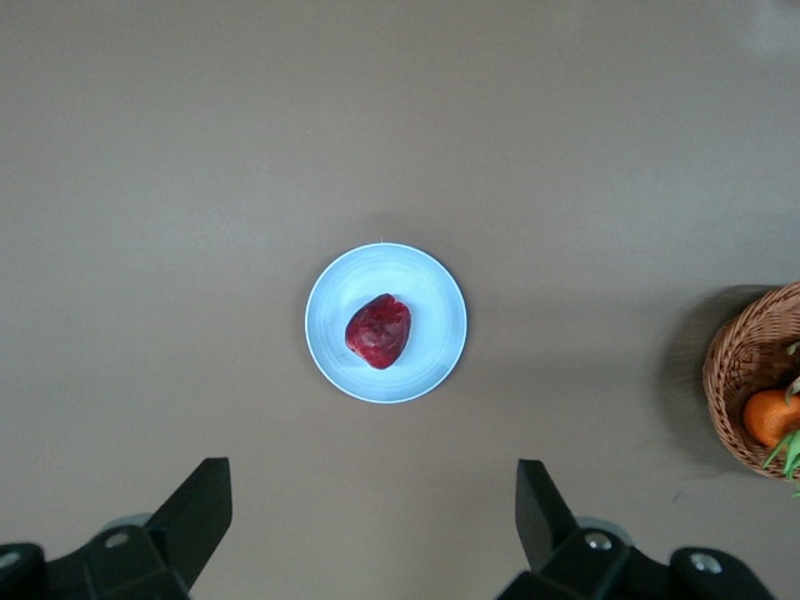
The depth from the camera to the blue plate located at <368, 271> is 605 mm.
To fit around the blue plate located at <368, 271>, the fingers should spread 199 mm.
